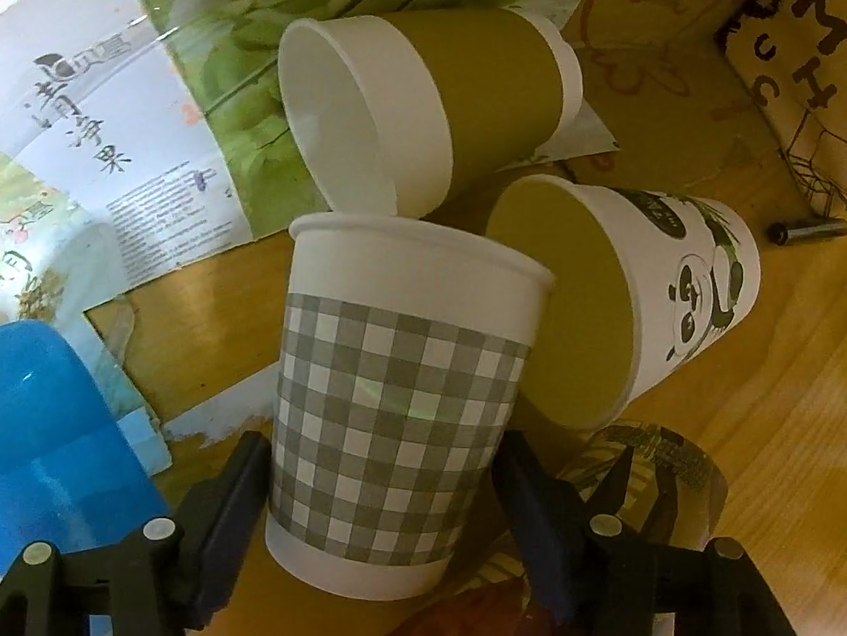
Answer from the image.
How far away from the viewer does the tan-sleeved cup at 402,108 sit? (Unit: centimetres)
Close to 9.6 centimetres.
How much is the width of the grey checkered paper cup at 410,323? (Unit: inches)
Just about 2.0 inches.
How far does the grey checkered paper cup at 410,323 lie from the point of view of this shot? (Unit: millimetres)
The camera is 85 millimetres from the grey checkered paper cup at 410,323.
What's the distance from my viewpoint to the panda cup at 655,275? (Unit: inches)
Close to 3.5 inches.
